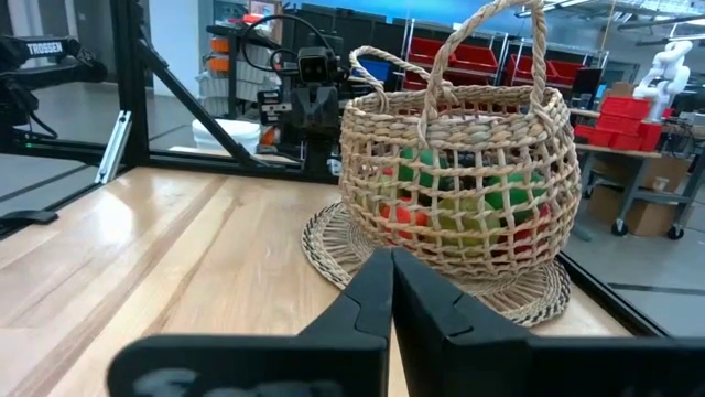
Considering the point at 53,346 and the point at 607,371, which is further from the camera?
the point at 53,346

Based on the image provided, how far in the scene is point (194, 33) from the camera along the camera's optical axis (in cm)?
454.8

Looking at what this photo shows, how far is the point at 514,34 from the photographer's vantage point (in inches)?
175.31

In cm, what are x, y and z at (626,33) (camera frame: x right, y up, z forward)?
(362.4, 221.7, 468.8)

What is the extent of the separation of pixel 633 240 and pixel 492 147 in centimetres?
334.9

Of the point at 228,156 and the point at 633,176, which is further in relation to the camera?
the point at 633,176

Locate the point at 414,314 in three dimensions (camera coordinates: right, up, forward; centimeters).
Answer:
(1.3, -2.4, 7.5)

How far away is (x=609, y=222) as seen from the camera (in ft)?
10.042

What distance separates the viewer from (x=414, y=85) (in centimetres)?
407.4

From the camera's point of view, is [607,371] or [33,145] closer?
[607,371]

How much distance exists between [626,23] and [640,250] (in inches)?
143.73

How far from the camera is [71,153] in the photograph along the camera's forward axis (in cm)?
68.9

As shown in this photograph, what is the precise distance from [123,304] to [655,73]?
362.9cm

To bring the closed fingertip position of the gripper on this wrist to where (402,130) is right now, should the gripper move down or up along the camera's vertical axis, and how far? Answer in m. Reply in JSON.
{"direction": "up", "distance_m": 0.089}

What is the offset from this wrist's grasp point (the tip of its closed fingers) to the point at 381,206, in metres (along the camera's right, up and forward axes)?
(0.021, 0.011, 0.294)

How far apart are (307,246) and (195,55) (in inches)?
196.59

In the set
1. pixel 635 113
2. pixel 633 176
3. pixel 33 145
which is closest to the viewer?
pixel 33 145

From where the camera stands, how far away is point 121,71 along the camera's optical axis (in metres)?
0.636

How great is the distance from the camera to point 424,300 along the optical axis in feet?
0.231

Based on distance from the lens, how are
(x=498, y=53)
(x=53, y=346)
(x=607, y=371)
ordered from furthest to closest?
(x=498, y=53), (x=53, y=346), (x=607, y=371)

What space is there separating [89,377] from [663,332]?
53.4 cm

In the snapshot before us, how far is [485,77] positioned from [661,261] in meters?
2.555

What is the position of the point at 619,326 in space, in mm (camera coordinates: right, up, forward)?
(300, -143, 398)

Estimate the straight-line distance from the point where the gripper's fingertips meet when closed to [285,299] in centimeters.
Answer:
28.9

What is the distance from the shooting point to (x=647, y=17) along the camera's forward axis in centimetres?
464.6

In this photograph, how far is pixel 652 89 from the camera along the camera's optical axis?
8.864ft

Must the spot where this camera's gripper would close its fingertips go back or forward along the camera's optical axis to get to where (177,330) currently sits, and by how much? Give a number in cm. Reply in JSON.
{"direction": "forward", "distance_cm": 20.3}
